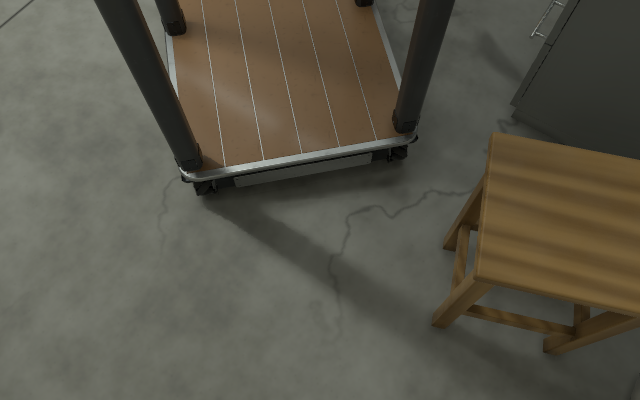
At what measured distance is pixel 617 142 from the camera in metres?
1.260

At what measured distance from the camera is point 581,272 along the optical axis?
755mm

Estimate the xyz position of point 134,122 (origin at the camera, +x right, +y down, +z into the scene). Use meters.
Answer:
(-0.507, -0.212, 1.398)

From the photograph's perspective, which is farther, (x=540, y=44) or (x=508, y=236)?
(x=540, y=44)

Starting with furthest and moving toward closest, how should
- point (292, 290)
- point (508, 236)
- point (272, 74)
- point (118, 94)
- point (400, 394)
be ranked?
point (118, 94)
point (272, 74)
point (292, 290)
point (400, 394)
point (508, 236)

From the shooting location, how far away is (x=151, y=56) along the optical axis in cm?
83.3

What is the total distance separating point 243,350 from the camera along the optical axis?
1145 mm

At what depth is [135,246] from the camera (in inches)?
49.14

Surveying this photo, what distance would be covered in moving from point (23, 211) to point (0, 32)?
62.1cm

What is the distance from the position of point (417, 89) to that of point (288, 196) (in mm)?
432

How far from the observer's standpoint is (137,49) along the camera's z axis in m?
0.808

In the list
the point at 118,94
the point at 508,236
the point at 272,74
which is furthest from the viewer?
the point at 118,94

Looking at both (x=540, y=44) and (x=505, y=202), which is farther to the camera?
(x=540, y=44)

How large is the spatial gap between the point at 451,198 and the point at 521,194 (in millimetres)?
494

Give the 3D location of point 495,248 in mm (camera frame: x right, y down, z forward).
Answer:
(264, 73, 770)

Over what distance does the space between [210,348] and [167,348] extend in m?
0.096

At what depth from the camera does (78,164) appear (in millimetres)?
1344

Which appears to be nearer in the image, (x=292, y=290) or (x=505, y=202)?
(x=505, y=202)

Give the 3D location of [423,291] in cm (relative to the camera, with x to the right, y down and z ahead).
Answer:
(24.3, 21.5, 120.1)

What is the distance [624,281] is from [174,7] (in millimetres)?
1123

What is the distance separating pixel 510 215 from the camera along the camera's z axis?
793 millimetres

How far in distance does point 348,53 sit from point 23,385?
3.548ft

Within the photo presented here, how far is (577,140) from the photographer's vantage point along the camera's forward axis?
4.366 ft
